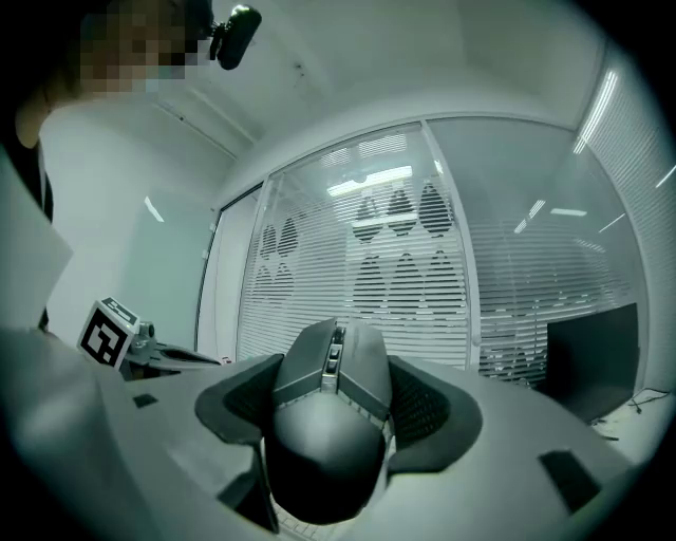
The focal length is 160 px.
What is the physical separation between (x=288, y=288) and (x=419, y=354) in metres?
0.700

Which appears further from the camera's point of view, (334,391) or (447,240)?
(447,240)

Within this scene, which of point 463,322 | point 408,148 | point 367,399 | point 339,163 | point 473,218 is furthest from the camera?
point 339,163

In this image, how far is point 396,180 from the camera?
2.379ft

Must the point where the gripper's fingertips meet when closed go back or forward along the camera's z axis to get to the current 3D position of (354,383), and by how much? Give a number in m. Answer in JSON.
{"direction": "back", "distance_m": 0.033}

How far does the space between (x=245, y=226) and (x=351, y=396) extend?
1.766 metres

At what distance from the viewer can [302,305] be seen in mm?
789

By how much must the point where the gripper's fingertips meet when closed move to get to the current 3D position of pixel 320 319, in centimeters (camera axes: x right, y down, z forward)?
(-7.9, 17.1, 61.9)

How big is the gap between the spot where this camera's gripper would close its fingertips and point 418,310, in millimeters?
551

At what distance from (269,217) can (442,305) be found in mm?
1170

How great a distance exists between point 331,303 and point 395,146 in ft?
3.143

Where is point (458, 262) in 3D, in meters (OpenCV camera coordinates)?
(0.457, -0.035, 0.525)

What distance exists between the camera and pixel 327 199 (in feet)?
2.907

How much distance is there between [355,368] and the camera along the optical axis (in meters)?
0.083

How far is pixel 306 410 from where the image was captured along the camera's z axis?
6.5cm

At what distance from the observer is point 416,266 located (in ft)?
1.974

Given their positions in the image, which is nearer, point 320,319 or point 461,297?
point 461,297

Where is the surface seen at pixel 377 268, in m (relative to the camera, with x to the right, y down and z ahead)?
(0.166, -0.012, 0.675)

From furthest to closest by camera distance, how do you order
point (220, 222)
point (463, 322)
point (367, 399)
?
point (220, 222), point (463, 322), point (367, 399)

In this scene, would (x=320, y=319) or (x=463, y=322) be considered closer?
(x=463, y=322)

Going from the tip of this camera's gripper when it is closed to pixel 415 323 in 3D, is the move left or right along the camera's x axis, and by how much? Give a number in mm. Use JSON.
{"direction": "right", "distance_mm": 292}

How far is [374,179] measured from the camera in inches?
30.81

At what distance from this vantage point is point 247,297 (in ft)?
3.215

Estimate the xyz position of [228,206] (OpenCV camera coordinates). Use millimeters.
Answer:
(-1237, -731, 1509)

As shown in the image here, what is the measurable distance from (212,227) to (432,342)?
2.134 meters

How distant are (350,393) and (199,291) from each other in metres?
1.906

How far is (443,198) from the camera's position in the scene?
0.605 m
